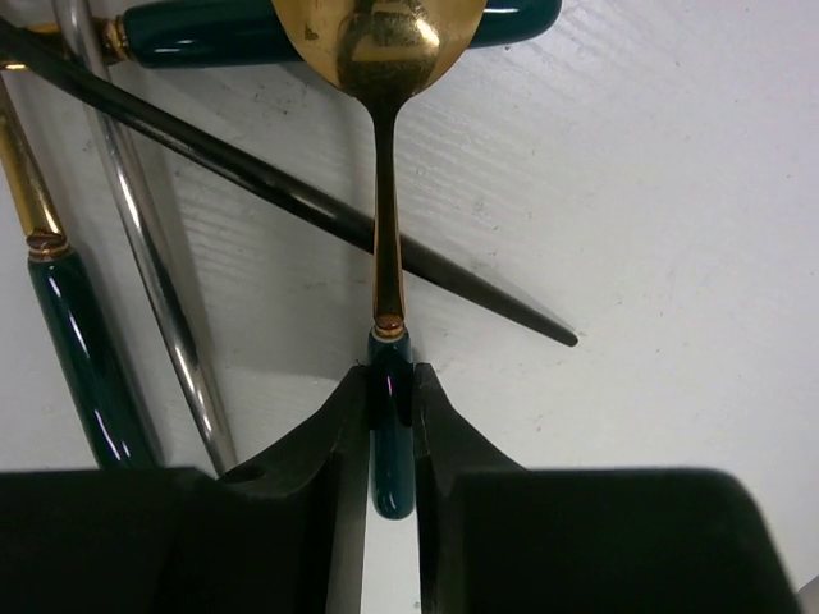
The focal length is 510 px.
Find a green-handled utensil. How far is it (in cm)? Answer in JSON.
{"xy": [90, 361], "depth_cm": 12.1}
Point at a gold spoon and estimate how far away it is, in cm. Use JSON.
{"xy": [381, 50], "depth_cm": 9.0}
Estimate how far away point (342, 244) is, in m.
0.128
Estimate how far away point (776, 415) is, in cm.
19.6
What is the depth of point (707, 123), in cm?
12.8
